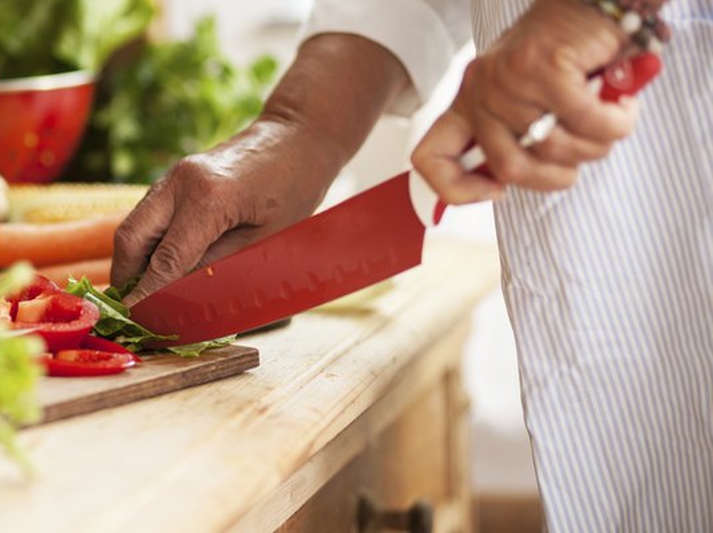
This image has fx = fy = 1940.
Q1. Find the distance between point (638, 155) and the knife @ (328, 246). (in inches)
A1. 6.6 inches

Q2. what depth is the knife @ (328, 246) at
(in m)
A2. 1.034 metres

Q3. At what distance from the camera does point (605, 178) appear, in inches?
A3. 39.5 inches

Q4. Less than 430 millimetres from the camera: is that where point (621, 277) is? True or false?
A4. false

